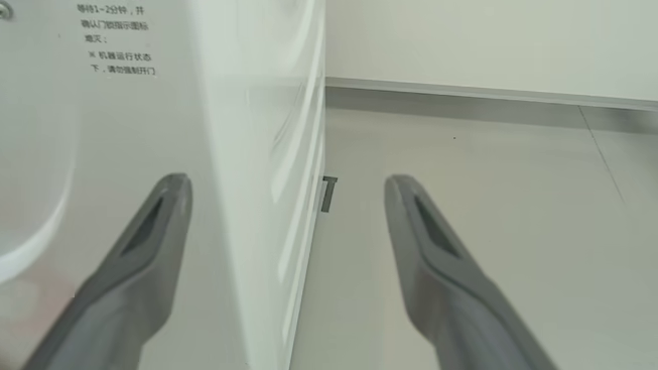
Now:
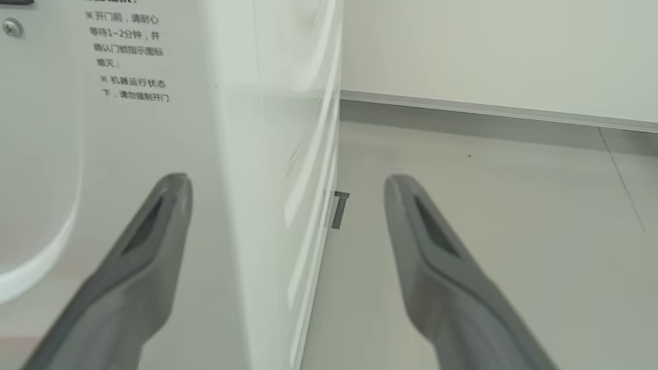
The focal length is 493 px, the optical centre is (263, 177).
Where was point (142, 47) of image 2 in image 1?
[127, 22]
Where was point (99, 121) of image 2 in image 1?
[89, 97]
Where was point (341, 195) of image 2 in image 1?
[329, 179]
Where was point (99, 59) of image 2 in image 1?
[87, 36]
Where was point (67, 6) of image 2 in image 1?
out of view
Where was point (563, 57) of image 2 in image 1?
[542, 38]
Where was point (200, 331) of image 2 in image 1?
[193, 303]
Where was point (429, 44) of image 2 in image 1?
[411, 29]
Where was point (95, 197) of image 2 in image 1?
[87, 173]
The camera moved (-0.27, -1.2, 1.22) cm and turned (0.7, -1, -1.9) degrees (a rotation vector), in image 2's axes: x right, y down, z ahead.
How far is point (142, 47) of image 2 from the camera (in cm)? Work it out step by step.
Match in image 1: (127, 22)
Lens distortion: small
Corrected for the turn = (127, 22) rotated by (-0.7, 1, 1.9) degrees = (142, 25)
Shift in y = 25 − 47 = -22 px
Pixels from centre = 25 − 177 = -152 px
Depth = (focal length × move down − pixels from centre × move ahead) ÷ shift = (493 × (-1.2) − (-152) × 1.22) ÷ (-22) = (-591.6 − (-185.44)) ÷ (-22) = -406.16 ÷ (-22) = 18.5 cm
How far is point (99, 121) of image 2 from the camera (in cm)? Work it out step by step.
Match in image 1: (89, 97)
Lens distortion: small
Corrected for the turn = (89, 97) rotated by (-0.7, 1, 1.9) degrees = (102, 98)
Shift in y = 98 − 121 = -23 px
Pixels from centre = 98 − 177 = -79 px
Depth = (focal length × move down − pixels from centre × move ahead) ÷ shift = (493 × (-1.2) − (-79) × 1.22) ÷ (-23) = (-591.6 − (-96.38)) ÷ (-23) = -495.22 ÷ (-23) = 21.5 cm
